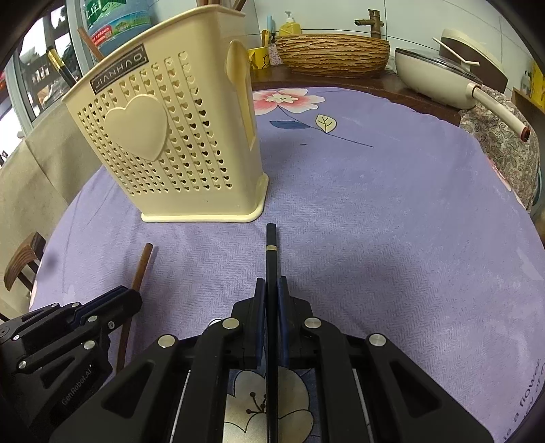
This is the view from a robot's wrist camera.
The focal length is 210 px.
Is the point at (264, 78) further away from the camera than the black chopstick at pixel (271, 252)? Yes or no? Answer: Yes.
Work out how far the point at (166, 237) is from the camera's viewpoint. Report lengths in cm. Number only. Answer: 17.1
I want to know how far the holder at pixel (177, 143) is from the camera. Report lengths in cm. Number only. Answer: 11.4
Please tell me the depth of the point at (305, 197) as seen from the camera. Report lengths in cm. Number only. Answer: 17.5
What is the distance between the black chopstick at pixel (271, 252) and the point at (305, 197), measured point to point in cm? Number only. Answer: 6.2
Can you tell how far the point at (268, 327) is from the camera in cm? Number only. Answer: 10.8
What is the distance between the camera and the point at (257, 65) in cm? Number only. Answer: 68.7
